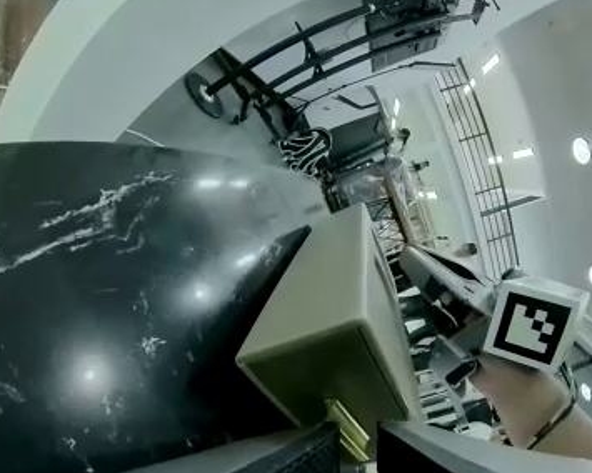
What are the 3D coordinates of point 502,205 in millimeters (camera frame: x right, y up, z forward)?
(5037, 1057, 5043)

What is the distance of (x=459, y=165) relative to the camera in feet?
16.74

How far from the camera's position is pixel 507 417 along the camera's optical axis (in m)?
0.15

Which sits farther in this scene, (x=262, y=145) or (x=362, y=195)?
(x=362, y=195)

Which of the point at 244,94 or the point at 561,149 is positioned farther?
the point at 561,149

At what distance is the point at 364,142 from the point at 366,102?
435 mm

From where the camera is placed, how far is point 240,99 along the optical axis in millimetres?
1697

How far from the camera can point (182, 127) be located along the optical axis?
3.934 feet

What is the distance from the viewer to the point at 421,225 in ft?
18.79

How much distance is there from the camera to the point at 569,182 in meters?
3.83

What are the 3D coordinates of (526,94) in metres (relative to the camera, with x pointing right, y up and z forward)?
(5.041, 3.819, 4.232)

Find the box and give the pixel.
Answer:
[326, 322]

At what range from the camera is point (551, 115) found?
3.80 meters

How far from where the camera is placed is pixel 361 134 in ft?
8.94

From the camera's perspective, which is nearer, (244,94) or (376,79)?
(244,94)

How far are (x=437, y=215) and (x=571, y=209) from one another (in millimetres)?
3474

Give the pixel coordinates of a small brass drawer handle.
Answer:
(344, 427)

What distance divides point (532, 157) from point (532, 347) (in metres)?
7.58

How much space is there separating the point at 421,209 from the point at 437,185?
2.293 feet
